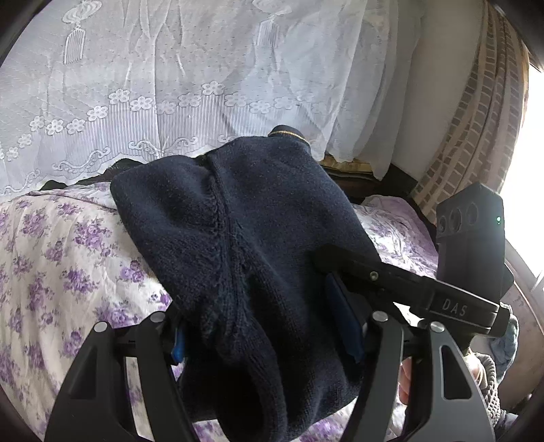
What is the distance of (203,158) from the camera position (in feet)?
0.456

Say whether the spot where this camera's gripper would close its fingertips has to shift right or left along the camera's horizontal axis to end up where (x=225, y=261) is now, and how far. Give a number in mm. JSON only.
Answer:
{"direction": "left", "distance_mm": 20}

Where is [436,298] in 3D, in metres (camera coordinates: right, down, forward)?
(0.080, 0.036, 0.072)

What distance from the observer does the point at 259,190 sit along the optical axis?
0.130m

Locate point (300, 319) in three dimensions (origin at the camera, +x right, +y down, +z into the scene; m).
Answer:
(0.014, 0.043, 0.086)

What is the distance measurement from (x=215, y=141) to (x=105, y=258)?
1.199ft

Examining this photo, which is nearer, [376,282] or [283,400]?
[283,400]

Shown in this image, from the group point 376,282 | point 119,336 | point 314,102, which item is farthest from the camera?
point 314,102

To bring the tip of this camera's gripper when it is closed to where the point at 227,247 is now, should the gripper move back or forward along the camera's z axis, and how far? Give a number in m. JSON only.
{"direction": "back", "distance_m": 0.034}

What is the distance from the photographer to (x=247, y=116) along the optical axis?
0.462m

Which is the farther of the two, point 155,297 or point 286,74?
point 286,74

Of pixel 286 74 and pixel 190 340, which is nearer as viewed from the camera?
pixel 190 340

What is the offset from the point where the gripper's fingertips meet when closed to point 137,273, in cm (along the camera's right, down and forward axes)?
(-20.5, 4.3, 14.1)

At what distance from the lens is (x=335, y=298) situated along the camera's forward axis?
3.69 inches

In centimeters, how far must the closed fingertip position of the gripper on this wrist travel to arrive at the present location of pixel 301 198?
5.5

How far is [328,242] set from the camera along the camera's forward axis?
0.397ft

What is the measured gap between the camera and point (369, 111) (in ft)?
1.943

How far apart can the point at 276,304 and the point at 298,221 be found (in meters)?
0.054

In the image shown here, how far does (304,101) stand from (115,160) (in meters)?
0.508

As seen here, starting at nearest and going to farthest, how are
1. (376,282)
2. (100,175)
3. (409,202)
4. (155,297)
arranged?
(376,282) < (155,297) < (100,175) < (409,202)

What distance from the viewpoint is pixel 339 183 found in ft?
2.414

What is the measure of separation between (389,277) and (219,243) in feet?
0.285

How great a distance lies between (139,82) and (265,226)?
0.465m

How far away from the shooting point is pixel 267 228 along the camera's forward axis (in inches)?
4.58

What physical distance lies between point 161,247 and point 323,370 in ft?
0.311

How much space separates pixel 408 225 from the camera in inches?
24.06

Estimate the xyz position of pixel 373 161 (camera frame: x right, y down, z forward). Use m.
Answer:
(0.433, -0.259, 0.771)
